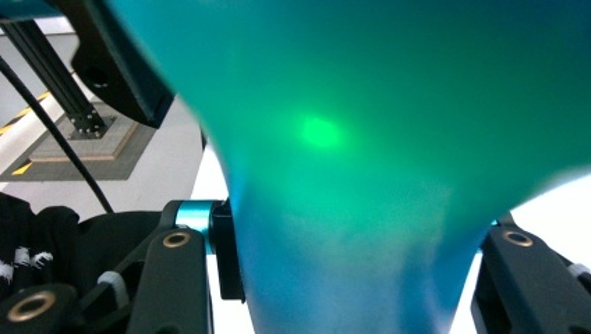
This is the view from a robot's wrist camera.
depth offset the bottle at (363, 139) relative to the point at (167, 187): -1.146 m
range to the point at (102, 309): 0.063 m
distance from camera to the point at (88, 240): 0.324 m
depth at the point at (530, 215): 0.239 m
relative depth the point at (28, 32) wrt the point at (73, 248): 0.927 m
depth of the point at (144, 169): 1.289 m
